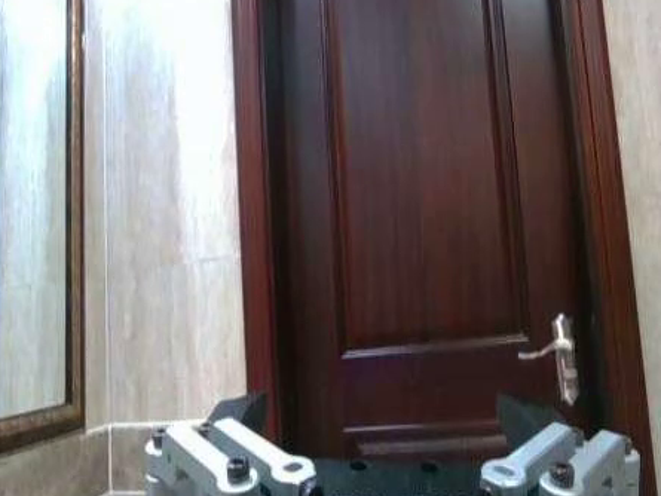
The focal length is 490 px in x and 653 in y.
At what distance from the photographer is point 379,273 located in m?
1.16

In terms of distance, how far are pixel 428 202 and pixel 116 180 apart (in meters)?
0.80

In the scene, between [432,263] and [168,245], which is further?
[168,245]

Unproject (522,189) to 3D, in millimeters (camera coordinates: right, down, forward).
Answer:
(442, -102, 1080)

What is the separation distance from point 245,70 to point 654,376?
101.2 cm

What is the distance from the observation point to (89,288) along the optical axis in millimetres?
1223

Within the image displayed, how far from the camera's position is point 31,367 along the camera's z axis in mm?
1272

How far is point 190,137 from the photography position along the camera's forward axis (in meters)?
1.23

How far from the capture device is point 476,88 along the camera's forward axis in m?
1.13

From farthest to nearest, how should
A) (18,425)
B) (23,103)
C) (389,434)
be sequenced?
(23,103), (389,434), (18,425)

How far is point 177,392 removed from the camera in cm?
117.0

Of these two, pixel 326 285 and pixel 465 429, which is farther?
pixel 326 285

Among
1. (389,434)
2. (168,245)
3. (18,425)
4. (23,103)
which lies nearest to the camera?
(18,425)

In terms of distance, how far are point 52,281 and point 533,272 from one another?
3.906ft

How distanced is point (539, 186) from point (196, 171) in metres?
0.82

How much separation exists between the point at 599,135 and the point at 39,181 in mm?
1371

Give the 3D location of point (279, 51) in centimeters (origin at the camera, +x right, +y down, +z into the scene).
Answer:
(-12.7, -38.3, 125.9)

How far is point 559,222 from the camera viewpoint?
1051mm

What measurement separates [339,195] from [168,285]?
45.1 cm

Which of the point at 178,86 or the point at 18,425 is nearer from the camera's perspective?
the point at 18,425

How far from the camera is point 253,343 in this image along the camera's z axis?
111.3 cm

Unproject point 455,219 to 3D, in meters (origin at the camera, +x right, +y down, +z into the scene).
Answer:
(0.296, -0.052, 1.118)

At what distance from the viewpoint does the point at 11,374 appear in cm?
128.8
